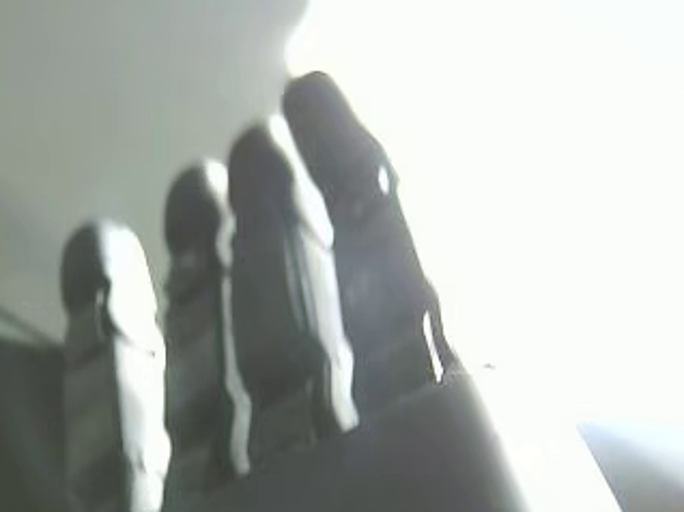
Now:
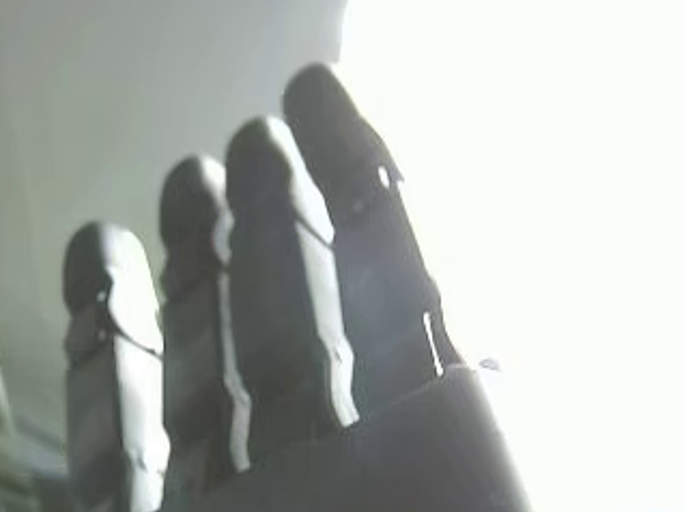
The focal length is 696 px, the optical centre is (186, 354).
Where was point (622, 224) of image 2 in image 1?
[599, 99]
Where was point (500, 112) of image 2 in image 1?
out of view
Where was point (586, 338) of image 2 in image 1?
[532, 217]
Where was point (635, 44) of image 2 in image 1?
out of view
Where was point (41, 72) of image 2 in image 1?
out of view
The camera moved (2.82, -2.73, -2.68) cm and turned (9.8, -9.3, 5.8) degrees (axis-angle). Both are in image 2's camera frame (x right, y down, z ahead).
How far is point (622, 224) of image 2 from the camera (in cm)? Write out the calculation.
In image 1: (599, 99)
Lens distortion: small
Corrected for the turn = (599, 99) rotated by (-9.8, 9.3, -5.8) degrees = (715, 159)
Parallax in x = 715 − 622 = 93 px
Pixels from centre = 715 − 186 = 529 px
Depth = (focal length × move right − pixels from centre × move ahead) / parallax = (696 × 2.82 − 529 × (-2.68)) / 93 = (1962.72 − (-1417.72)) / 93 = 3380.44 / 93 = 36.3 cm
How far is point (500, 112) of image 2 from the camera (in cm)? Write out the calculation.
In image 1: out of view, so can't triangulate
Estimated depth ≈ 33.7 cm
